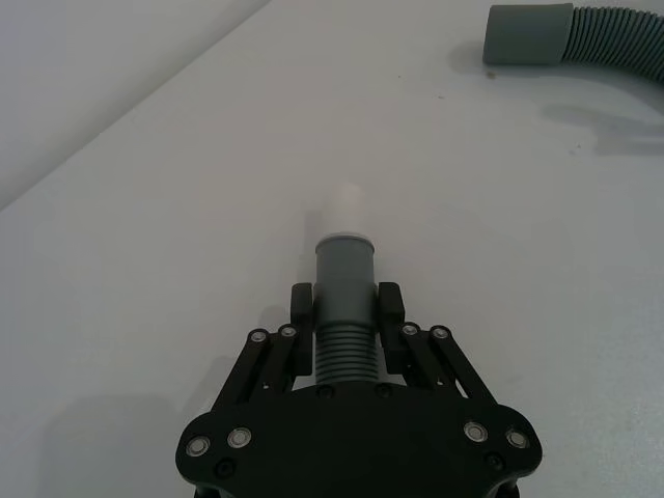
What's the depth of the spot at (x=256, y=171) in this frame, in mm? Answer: Approx. 200 millimeters
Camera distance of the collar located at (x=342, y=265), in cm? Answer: Approx. 15.8 centimeters
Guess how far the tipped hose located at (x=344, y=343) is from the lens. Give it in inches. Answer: Approx. 5.7 inches
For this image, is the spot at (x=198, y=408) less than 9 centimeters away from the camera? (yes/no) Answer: No
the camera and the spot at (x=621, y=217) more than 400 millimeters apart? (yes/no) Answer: No
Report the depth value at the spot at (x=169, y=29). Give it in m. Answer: Approx. 0.257 meters
